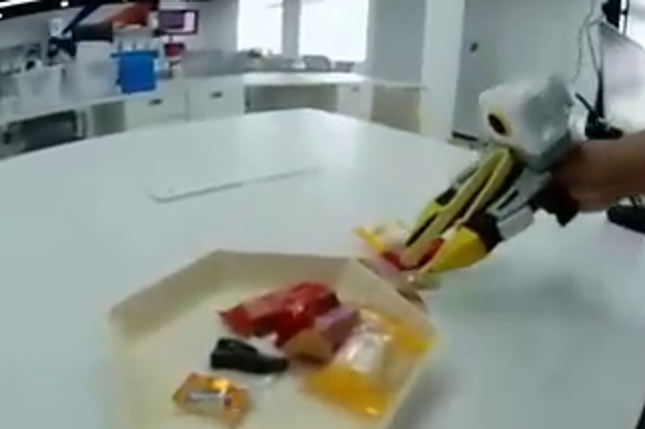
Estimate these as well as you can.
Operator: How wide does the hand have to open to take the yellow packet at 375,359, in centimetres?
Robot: 4.4 centimetres.
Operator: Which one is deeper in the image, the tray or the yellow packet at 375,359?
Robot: The tray.
